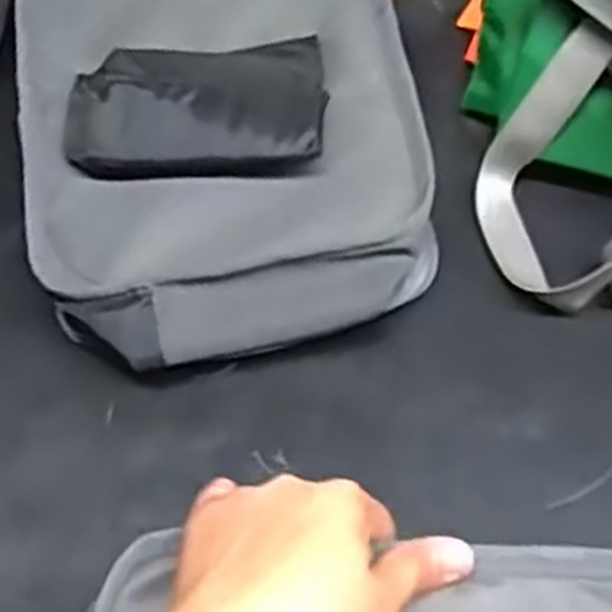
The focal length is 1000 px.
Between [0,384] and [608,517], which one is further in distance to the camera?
[0,384]

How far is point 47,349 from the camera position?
55.1cm

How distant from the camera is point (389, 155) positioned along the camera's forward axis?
541 mm

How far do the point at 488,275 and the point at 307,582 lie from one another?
262 mm

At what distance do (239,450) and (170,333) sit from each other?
0.07 metres

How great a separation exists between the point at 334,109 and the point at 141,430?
209 millimetres

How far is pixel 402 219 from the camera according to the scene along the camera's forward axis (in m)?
0.52

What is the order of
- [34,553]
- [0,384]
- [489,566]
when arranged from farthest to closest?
1. [0,384]
2. [34,553]
3. [489,566]

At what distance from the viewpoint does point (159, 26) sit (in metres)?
0.61

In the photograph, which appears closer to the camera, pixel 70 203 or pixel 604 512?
pixel 604 512

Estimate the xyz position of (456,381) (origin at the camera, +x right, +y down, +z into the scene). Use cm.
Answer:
(7.9, 4.0, 52.9)

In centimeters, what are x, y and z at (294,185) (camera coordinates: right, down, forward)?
(-0.6, -6.5, 54.3)

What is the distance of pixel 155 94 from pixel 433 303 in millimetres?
191

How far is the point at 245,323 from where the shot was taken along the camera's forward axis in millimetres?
522

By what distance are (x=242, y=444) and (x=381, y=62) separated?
0.23m

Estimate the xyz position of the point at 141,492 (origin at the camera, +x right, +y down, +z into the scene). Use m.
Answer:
(-0.084, 0.095, 0.501)

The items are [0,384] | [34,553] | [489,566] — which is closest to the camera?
[489,566]

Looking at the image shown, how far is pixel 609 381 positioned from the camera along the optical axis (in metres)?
0.53

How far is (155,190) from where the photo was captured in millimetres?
558

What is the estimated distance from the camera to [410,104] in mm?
556

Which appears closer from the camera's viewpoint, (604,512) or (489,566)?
(489,566)

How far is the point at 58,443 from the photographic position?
1.704ft

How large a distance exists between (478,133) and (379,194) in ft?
0.47
